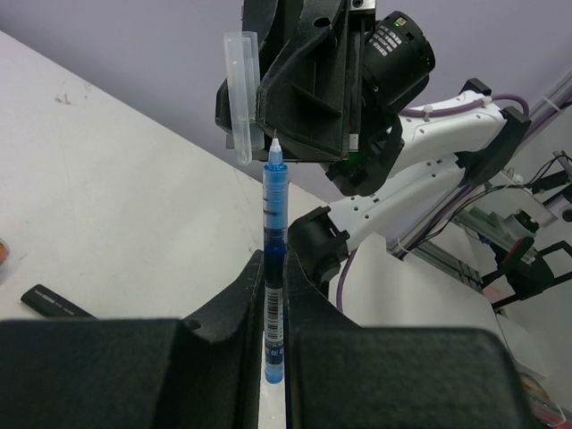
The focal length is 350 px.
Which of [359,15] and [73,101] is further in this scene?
[73,101]

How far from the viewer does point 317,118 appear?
0.570 ft

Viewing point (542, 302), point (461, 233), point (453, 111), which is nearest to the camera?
point (453, 111)

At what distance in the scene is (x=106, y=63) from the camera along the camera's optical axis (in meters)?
0.704

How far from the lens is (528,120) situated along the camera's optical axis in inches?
16.23

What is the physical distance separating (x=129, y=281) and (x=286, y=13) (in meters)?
0.379

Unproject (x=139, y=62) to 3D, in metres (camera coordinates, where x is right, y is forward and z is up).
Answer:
(-0.305, 0.693, 0.311)

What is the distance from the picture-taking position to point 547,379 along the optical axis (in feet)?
7.325

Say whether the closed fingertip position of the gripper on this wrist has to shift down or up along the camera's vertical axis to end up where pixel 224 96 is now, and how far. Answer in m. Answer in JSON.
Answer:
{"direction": "up", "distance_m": 0.067}

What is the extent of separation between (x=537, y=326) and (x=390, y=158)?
2748 millimetres

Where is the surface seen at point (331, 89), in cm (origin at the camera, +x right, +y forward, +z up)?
(2.1, 18.2, 6.7)

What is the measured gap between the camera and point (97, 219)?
47.8 cm

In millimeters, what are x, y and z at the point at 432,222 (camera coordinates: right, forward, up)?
(307, 760, -11)

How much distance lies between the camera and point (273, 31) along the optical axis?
0.552 feet

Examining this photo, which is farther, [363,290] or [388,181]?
[363,290]

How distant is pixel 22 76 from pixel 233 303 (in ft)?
2.401

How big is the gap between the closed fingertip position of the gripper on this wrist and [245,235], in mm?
468

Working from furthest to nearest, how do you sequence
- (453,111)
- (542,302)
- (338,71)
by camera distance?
(542,302) → (453,111) → (338,71)

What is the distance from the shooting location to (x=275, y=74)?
0.132 meters

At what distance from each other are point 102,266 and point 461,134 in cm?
46.1

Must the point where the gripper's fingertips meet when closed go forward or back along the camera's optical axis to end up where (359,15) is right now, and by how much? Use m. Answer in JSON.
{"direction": "forward", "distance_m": 0.048}

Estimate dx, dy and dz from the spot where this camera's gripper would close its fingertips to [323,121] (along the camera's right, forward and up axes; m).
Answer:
(0.024, 0.029, 0.073)

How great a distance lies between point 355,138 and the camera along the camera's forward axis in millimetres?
199

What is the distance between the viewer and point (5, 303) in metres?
0.353

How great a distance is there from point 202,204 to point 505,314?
2.644m

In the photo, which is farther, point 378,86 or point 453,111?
point 453,111

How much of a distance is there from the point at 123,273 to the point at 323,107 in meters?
0.378
